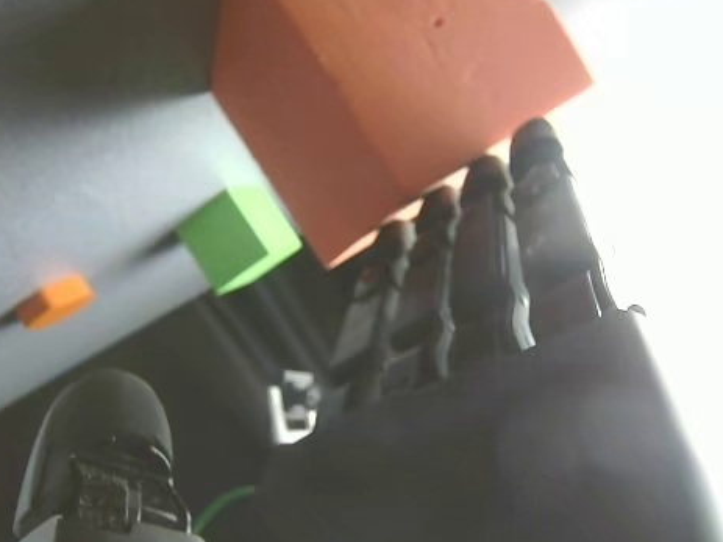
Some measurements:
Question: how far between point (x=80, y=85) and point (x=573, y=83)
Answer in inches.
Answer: 7.8 in

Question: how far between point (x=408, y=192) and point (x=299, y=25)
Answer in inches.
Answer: 2.7 in

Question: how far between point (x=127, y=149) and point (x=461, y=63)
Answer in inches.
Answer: 7.0 in

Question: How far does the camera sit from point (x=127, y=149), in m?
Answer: 0.278 m

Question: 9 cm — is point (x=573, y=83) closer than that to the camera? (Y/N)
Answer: N

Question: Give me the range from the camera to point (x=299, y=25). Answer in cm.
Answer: 18.8 cm

